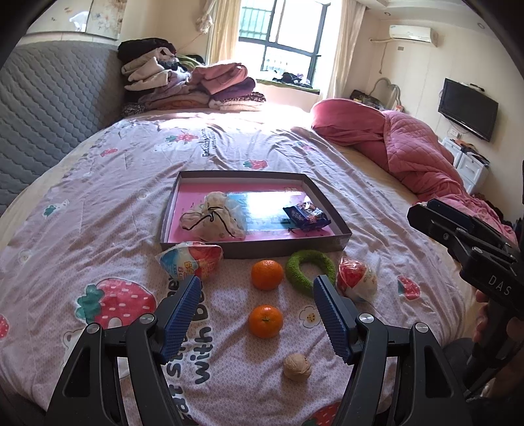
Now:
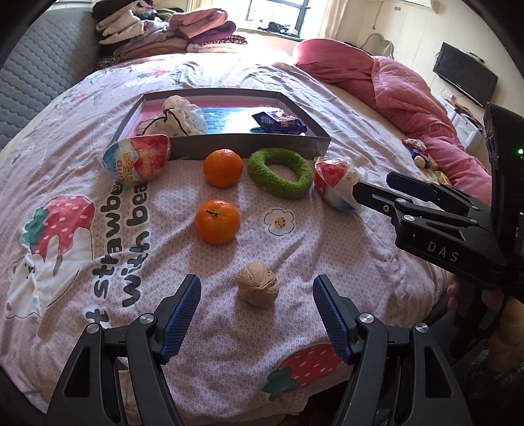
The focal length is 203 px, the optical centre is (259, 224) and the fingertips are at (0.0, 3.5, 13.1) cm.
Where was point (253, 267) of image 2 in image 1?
[296, 358]
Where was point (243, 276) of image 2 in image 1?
[289, 365]
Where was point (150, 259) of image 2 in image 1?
[216, 350]
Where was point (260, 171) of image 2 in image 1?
[297, 278]
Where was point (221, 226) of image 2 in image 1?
[271, 328]
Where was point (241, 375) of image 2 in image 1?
[284, 424]
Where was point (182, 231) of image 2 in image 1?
[239, 329]
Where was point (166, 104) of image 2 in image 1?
[210, 200]
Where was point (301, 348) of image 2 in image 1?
[325, 405]
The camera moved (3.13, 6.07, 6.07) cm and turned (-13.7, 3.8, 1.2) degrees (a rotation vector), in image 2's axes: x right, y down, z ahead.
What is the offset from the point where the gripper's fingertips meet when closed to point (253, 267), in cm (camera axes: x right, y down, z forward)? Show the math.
In image 1: (296, 358)
Lens distortion: too large to triangulate
Depth by eye ≈ 13.8 cm
Right of the camera = (x − centre x) × depth ÷ focal length = (253 − 259) × 13.8 ÷ 203 = -0.4 cm
Down from the camera = (y − centre y) × depth ÷ focal length = (267 − 224) × 13.8 ÷ 203 = 2.9 cm
From the fingertips = (right, down, depth) − fingertips = (-0.4, 2.9, 13.8) − (0.0, 3.5, 13.1) = (-0.4, -0.6, 0.7) cm
Between the fingers? maybe
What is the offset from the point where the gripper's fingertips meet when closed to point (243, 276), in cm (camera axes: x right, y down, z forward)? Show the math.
In image 1: (289, 365)
Lens distortion: too large to triangulate
Depth by eye ≈ 13.5 cm
Right of the camera = (x − centre x) × depth ÷ focal length = (243 − 259) × 13.5 ÷ 203 = -1.1 cm
Down from the camera = (y − centre y) × depth ÷ focal length = (276 − 224) × 13.5 ÷ 203 = 3.5 cm
From the fingertips = (right, down, depth) − fingertips = (-1.1, 3.5, 13.5) − (0.0, 3.5, 13.1) = (-1.1, 0.0, 0.4) cm
Between the fingers? yes
